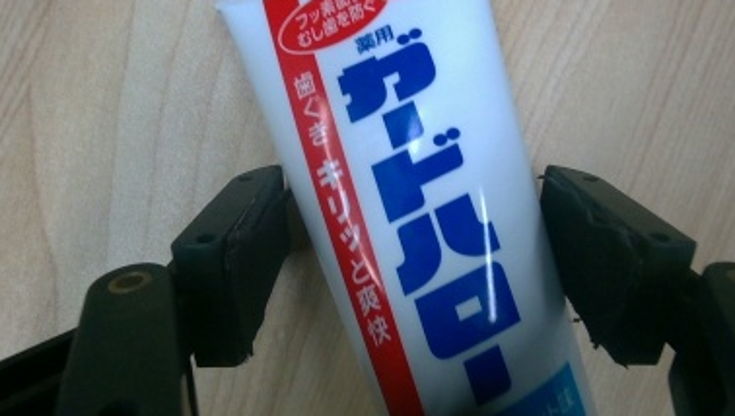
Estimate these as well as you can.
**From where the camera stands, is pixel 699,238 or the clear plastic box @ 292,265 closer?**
There isn't a clear plastic box in this view.

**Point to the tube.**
428,193

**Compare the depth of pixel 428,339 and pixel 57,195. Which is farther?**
Pixel 57,195.

